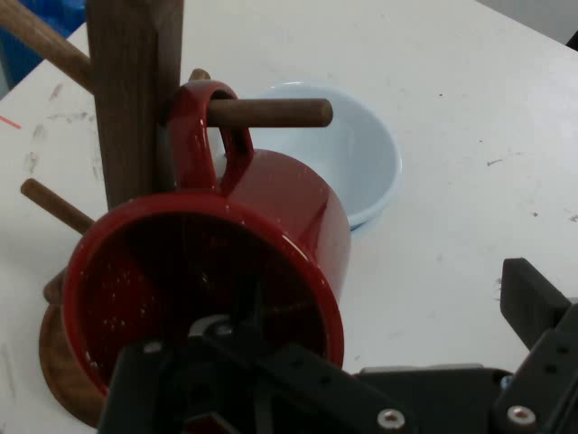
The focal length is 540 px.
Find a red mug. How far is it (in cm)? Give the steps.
Pixel: (161, 264)
Opposite edges: (76, 247), (344, 214)
Apparent size = sqrt((344 - 76)**2 + (247 - 214)**2) = 270 px
Real size ~ 10.6 cm
Distance = focal length * real size / apparent size = 540 * 10.6 / 270 = 21.2 cm
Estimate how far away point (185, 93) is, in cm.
18.5
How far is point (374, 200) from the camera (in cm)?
41.5
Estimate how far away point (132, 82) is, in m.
0.179
